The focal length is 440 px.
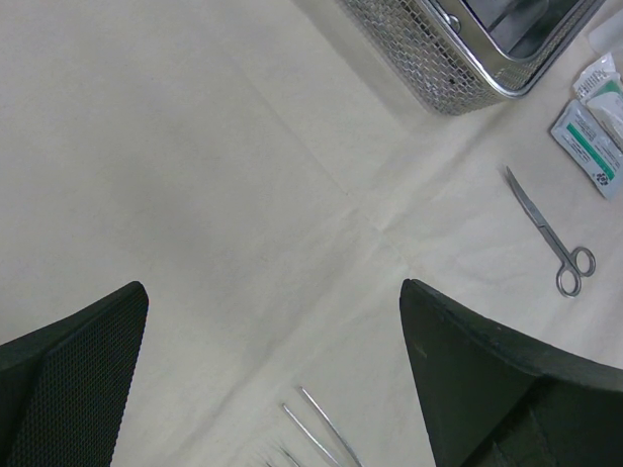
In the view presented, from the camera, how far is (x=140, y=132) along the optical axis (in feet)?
0.93

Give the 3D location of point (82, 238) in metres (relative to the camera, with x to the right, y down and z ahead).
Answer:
(-0.144, 0.003, 0.262)

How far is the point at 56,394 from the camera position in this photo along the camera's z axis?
82mm

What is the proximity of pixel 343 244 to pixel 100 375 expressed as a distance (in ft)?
0.79

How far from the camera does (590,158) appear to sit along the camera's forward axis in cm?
43.5

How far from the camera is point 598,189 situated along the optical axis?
0.44 metres

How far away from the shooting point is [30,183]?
254mm

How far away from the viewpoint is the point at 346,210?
1.099ft

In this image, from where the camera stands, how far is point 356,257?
334 mm

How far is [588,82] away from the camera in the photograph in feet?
1.46

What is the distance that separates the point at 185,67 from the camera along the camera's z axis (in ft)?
0.98

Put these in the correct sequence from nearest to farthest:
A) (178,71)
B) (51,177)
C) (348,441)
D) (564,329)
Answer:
(51,177), (178,71), (348,441), (564,329)

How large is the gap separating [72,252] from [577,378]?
0.27 metres

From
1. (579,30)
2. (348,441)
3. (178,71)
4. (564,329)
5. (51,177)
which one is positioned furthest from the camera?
(564,329)

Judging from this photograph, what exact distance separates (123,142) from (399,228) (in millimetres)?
214

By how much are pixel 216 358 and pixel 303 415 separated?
75 mm

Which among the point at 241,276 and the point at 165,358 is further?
the point at 241,276

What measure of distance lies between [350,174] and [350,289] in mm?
88

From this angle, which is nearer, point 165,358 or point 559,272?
point 165,358

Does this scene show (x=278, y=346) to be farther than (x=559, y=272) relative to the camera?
No

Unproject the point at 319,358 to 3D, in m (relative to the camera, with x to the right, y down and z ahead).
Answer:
(0.005, 0.090, 0.315)

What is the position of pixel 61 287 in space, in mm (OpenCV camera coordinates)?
(-154, 33, 255)

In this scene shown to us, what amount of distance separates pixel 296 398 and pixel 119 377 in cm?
20.7
